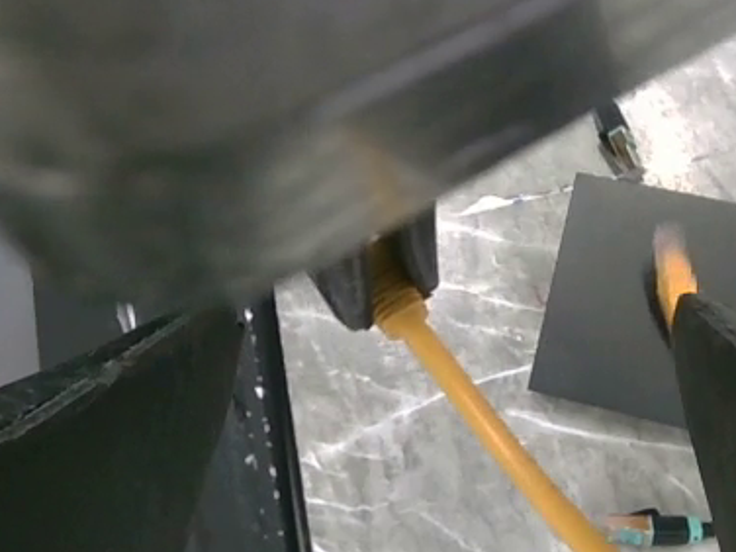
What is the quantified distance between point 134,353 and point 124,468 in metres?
0.015

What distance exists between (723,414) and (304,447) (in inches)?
11.59

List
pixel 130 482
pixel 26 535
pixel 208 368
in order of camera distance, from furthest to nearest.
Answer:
pixel 208 368
pixel 130 482
pixel 26 535

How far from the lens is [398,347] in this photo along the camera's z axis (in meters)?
0.378

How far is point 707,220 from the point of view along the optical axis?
31.7cm

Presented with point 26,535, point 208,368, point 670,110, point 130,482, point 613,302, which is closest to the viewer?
point 26,535

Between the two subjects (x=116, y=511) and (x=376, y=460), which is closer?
(x=116, y=511)

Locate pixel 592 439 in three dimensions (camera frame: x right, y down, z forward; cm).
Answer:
(10.2, 7.4, 34.6)

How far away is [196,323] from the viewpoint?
13.4cm

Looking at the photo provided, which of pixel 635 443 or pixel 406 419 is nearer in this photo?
pixel 635 443

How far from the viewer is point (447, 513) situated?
36.2 centimetres

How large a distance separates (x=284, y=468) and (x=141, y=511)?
28.0 centimetres

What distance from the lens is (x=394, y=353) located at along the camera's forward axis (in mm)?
378

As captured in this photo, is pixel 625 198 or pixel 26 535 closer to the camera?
pixel 26 535

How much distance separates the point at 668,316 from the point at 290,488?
196 millimetres

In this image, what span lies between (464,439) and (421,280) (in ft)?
0.702

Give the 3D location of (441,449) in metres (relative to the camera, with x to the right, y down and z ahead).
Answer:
(0.035, 0.080, 0.366)

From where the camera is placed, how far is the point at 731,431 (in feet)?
0.349

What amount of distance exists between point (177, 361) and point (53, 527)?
35mm

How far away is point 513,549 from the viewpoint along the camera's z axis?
0.351 m

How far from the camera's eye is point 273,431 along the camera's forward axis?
0.391m

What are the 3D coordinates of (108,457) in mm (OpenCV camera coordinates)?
(-32, 23, 104)

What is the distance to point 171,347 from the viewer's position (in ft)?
0.402
